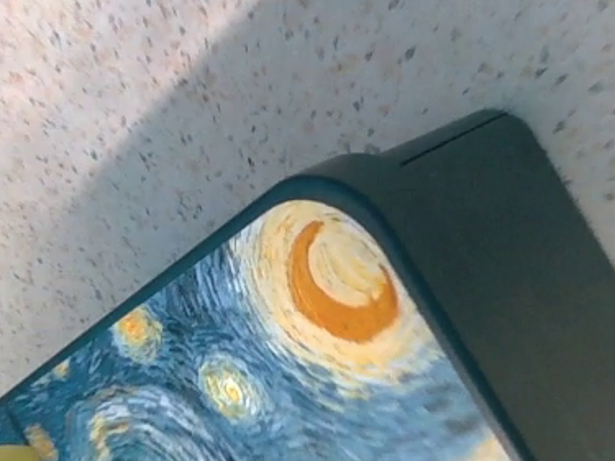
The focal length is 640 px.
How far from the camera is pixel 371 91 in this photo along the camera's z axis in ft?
0.558

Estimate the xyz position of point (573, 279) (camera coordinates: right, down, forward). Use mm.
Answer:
(54, 10, 126)

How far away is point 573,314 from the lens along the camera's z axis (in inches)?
4.66

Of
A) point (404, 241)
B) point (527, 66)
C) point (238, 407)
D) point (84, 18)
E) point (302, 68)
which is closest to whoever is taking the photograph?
point (404, 241)

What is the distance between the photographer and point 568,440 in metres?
0.097

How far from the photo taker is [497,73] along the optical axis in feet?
0.489

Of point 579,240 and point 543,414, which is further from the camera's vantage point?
point 579,240

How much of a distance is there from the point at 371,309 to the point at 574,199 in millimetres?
77

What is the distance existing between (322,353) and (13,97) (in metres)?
0.214

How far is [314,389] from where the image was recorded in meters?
0.108

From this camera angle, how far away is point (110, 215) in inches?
9.99

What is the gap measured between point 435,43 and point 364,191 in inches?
3.07

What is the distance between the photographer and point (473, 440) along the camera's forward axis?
0.092 metres

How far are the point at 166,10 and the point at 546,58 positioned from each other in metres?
0.119

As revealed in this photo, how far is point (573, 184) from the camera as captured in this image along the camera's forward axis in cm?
14.7

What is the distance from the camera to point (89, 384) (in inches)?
5.95

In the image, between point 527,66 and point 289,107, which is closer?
point 527,66

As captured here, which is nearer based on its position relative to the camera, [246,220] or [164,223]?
[246,220]

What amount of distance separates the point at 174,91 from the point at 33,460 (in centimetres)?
14.1

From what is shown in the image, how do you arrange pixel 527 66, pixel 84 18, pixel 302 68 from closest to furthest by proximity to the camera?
pixel 527 66, pixel 302 68, pixel 84 18

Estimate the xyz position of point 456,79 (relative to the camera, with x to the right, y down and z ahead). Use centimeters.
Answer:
(3.7, -3.7, 15.5)

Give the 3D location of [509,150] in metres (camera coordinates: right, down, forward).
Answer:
(0.043, -0.017, 0.134)
